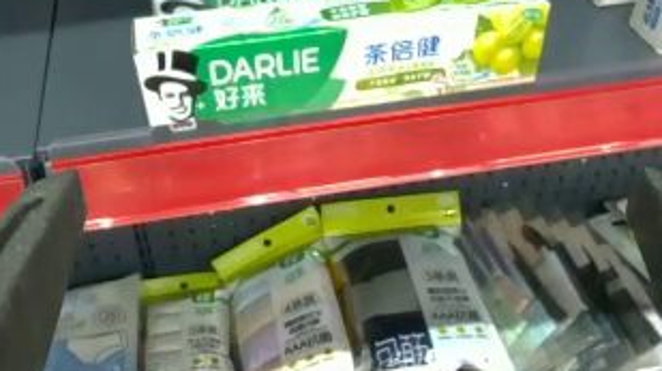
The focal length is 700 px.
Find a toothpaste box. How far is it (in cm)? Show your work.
Location: (298, 56)
Endpoints: (139, 76), (546, 29)
Span in the image = √((546 − 139)² + (76 − 29)²) = 410 px
Actual span ≈ 22.7 cm
Distance from the camera = focal length × actual span ÷ span in the image = 700 × 22.7 ÷ 410 = 38.8 cm
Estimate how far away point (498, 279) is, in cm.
87.8
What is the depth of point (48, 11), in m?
0.506
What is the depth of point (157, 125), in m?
0.397
